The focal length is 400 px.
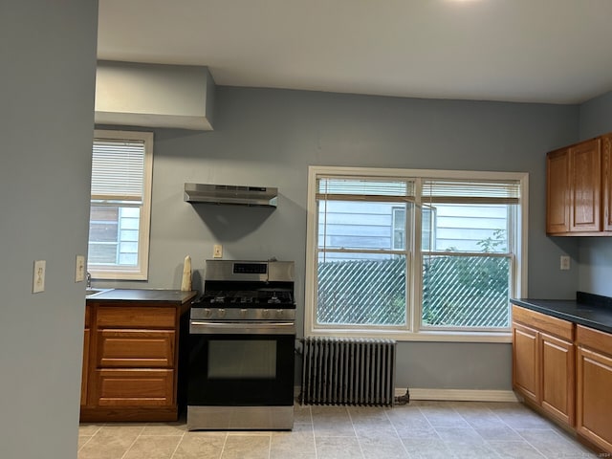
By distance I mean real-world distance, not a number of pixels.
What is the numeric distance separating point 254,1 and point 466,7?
1164 millimetres

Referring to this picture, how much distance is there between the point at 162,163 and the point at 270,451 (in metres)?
2.39

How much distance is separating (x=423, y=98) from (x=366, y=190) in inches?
38.2

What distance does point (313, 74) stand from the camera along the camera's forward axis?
315 cm

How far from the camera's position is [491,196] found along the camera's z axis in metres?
3.61

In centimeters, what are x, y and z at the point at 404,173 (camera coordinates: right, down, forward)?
(87, -49, 354)

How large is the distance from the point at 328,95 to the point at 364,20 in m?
1.19

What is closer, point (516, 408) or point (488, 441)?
point (488, 441)

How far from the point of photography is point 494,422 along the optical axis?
3.06m

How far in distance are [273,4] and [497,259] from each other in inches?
111

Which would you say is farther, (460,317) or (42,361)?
(460,317)

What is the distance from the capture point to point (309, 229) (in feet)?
11.4

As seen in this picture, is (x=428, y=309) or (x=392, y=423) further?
(x=428, y=309)

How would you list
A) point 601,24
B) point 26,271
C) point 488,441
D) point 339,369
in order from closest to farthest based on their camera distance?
point 26,271 < point 601,24 < point 488,441 < point 339,369

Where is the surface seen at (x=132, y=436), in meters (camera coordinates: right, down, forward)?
(-1.17, 1.39, 2.69)

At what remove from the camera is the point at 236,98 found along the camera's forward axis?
3.48m

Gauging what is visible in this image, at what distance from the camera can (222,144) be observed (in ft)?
11.4

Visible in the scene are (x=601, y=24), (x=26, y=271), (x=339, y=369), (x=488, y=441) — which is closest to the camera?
(x=26, y=271)

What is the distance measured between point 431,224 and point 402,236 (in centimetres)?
29

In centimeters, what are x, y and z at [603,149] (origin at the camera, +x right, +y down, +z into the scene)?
(218, -59, 293)

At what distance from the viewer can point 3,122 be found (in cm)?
122

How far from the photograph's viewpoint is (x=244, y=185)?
3.46 meters

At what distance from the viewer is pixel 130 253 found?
11.2 feet
